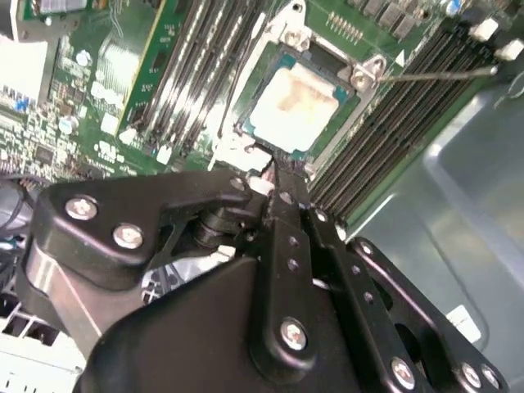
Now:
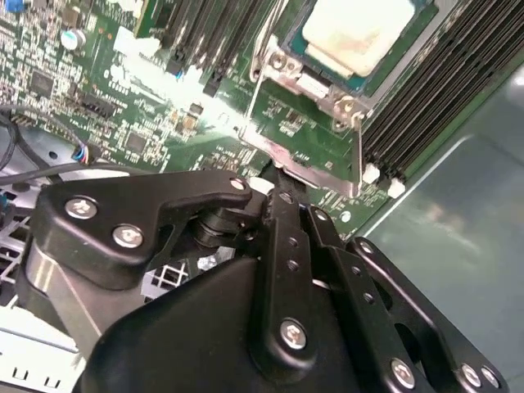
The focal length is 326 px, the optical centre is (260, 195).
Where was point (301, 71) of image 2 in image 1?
[253, 146]
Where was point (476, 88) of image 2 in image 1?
[399, 156]
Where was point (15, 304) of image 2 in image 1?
[25, 334]
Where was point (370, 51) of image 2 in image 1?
[306, 132]
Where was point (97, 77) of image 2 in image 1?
[88, 149]
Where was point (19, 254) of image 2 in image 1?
hidden
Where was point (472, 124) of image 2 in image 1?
[399, 183]
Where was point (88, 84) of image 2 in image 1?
[82, 155]
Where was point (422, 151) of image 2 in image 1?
[361, 204]
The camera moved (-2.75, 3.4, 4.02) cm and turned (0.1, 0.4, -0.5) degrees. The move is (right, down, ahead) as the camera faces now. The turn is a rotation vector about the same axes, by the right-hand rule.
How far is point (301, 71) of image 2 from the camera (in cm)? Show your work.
In image 1: (253, 146)
Lens distortion: small
With the camera's turn undone = (253, 146) rotated by (-0.1, -0.4, 0.5) degrees = (251, 147)
Shift in y = 147 - 71 = 76 px
Pixels from centre = 147 - 195 = -48 px
Depth = (focal length * move down - pixels from centre * move ahead) / shift = (326 * 3.4 - (-48) * 4.02) / 76 = (1108.4 - (-192.96)) / 76 = 1301.36 / 76 = 17.1 cm
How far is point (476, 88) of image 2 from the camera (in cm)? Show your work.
In image 1: (399, 156)
Lens distortion: small
With the camera's turn undone = (399, 156) rotated by (-0.1, -0.4, 0.5) degrees = (397, 158)
Shift in x = 397 - 476 = -79 px
Pixels from centre = 397 - 260 = 137 px
Depth = (focal length * move right - pixels from centre * move ahead) / shift = (326 * (-2.75) - 137 * 4.02) / (-79) = (-896.5 - 550.74) / (-79) = -1447.24 / (-79) = 18.3 cm
